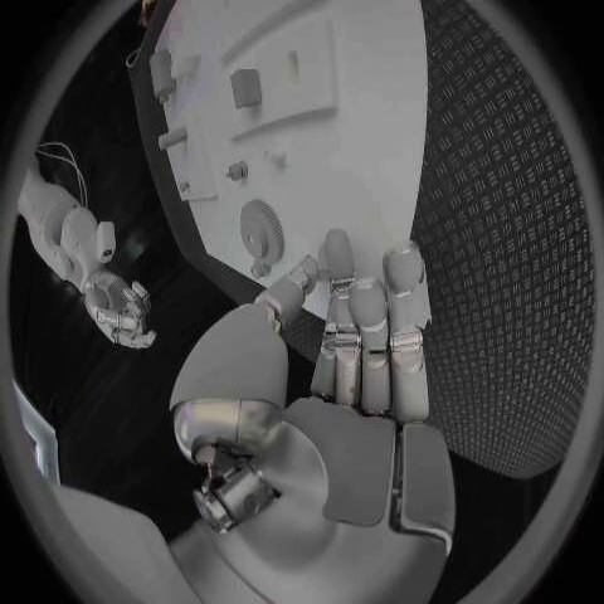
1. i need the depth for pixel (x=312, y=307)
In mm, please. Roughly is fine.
197 mm.
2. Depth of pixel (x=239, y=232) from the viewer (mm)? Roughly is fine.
211 mm.
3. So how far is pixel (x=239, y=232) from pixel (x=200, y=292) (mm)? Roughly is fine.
1154 mm.
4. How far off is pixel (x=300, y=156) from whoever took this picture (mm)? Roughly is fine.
108 mm.
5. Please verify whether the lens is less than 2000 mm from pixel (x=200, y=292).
Yes.
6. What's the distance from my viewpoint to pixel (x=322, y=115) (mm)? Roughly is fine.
82 mm.
